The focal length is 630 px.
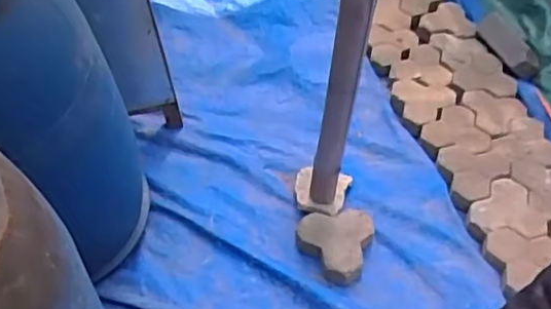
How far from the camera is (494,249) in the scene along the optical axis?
1.48 meters

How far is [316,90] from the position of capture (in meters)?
1.89

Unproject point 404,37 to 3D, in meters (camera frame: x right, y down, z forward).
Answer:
(0.408, -0.369, 2.025)

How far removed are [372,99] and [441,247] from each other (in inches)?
21.79

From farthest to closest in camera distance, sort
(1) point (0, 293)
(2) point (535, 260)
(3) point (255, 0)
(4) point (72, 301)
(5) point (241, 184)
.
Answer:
(3) point (255, 0) → (5) point (241, 184) → (2) point (535, 260) → (4) point (72, 301) → (1) point (0, 293)

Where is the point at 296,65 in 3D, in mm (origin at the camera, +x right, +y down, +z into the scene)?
(66, -275, 1977)

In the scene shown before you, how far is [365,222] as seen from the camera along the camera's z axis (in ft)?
4.90

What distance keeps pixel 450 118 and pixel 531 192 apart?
1.014 ft

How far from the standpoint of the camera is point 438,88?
6.172 feet

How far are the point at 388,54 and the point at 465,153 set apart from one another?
456 mm

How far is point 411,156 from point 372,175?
0.418 feet

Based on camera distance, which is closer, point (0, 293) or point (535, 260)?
point (0, 293)

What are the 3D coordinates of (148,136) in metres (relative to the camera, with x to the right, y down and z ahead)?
(-0.350, -0.050, 1.750)

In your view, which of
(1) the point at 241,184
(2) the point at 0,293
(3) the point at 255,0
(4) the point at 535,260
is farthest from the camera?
(3) the point at 255,0

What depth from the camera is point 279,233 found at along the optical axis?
1538 mm

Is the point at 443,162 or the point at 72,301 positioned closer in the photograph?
the point at 72,301

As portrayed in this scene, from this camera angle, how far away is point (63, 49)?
3.448 ft

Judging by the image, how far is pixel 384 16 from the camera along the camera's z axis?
6.774 feet

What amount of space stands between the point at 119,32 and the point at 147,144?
0.35 meters

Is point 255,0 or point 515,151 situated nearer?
point 515,151

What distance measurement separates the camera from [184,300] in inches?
55.63

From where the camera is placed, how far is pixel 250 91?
1910 millimetres

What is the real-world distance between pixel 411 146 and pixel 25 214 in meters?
1.20
